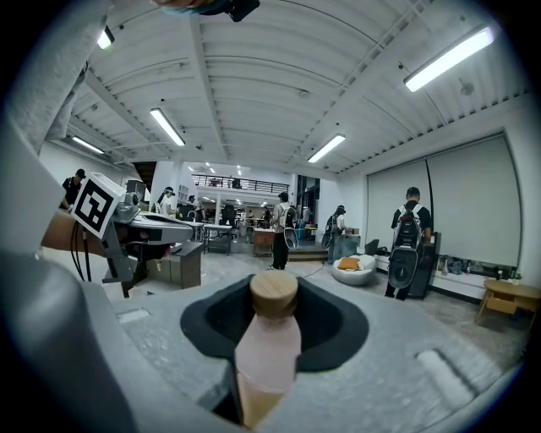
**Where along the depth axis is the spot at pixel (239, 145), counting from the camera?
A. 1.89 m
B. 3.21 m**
B.

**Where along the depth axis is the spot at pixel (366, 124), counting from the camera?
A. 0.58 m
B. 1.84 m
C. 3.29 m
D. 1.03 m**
B.

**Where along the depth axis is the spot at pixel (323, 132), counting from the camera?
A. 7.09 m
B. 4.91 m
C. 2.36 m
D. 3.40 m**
C.

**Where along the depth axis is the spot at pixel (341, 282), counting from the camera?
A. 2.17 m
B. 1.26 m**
A.

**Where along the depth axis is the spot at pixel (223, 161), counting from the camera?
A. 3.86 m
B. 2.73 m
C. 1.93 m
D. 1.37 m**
A.

